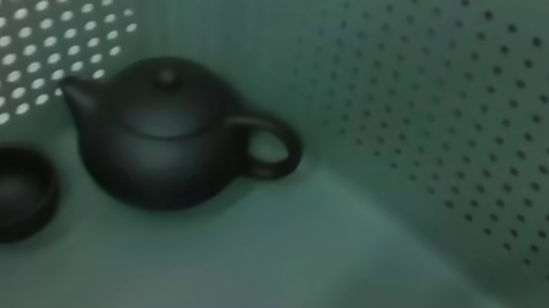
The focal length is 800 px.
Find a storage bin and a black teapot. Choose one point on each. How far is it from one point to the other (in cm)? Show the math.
Storage bin: at (469, 31), depth ~ 30.0 cm
Black teapot: at (165, 130), depth ~ 37.1 cm
Gap in the image plane ~ 13.1 cm
Depth gap = 37.1 - 30.0 = 7.1 cm
Straight-line distance = sqrt(gap in the image plane**2 + depth gap**2) = sqrt(13.1**2 + 7.1**2) = 14.9 cm
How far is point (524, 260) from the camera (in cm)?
34.3
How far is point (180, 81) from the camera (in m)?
0.387
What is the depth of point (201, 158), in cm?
37.5
